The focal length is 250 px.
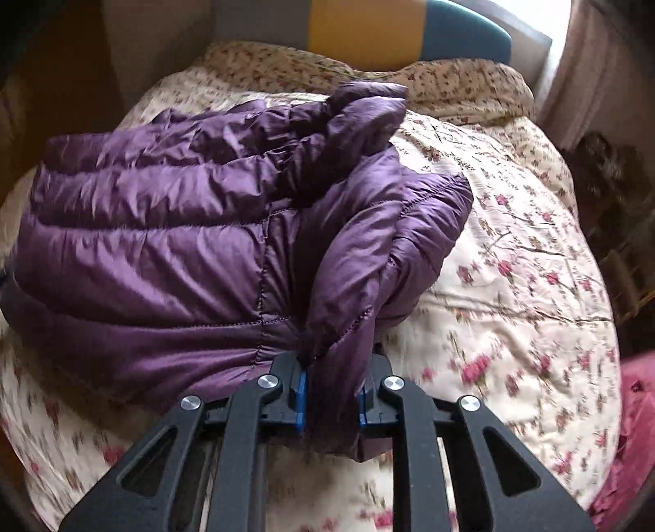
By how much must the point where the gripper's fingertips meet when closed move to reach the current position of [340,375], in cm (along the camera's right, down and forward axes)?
(0.3, -0.1, -4.6)

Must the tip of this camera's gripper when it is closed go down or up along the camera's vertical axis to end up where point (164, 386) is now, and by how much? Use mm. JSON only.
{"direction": "down", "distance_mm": 25}

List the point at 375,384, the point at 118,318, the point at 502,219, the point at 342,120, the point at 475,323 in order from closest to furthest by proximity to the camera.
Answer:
the point at 375,384
the point at 118,318
the point at 342,120
the point at 475,323
the point at 502,219

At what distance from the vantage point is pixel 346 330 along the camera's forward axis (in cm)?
8.9

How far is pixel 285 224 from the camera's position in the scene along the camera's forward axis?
0.506ft

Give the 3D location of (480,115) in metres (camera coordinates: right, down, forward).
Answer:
(0.509, -0.526, 0.597)

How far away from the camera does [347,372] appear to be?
0.083m

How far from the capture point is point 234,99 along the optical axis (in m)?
0.459

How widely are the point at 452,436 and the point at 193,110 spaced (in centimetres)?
68.6

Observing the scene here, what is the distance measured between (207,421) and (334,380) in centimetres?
4.6

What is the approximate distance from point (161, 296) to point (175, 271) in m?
0.017

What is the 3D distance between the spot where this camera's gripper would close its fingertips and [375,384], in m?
0.051

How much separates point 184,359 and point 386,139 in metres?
0.172

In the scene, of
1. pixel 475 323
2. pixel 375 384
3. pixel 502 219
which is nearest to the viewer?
pixel 375 384

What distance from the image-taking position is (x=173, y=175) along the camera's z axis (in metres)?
0.166

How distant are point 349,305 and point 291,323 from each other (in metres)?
0.058

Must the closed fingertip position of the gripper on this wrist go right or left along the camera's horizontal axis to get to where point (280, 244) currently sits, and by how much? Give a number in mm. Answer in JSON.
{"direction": "left", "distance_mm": 30}

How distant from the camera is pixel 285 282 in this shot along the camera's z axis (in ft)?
0.466

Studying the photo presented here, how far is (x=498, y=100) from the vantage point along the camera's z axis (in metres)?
0.560

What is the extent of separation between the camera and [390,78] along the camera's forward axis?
1.909ft

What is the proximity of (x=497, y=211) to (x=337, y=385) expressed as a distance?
0.281 metres

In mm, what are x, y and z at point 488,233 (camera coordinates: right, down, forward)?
(171, -42, 225)

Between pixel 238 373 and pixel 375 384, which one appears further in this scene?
pixel 238 373

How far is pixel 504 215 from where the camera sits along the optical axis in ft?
0.804

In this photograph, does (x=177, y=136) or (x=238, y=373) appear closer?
(x=238, y=373)

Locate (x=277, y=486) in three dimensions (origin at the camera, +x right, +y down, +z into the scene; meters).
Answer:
(-0.030, 0.126, 0.106)

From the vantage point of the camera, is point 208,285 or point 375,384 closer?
point 375,384
